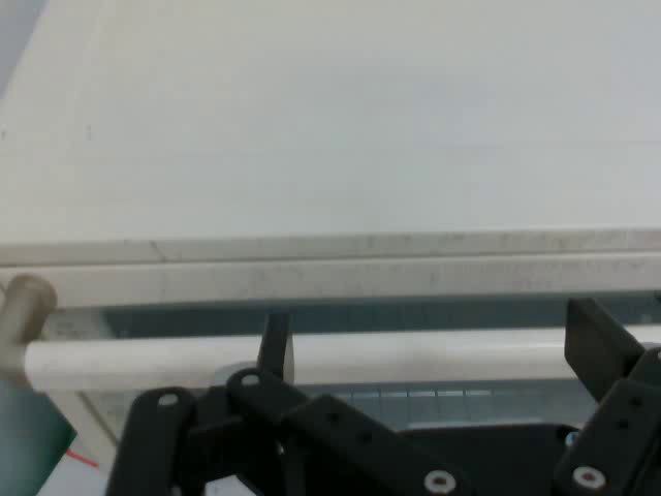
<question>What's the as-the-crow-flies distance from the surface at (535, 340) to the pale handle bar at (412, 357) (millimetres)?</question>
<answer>51 mm</answer>
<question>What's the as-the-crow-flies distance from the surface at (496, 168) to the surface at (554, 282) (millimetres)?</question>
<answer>61 mm</answer>
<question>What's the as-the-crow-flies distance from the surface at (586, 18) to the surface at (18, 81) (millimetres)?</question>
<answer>323 mm</answer>
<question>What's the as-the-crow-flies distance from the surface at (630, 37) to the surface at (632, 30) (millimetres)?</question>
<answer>8 mm</answer>
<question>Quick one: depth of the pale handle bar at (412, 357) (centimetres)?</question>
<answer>25.6 cm from the camera.</answer>
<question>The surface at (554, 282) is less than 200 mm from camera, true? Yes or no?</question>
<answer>No</answer>
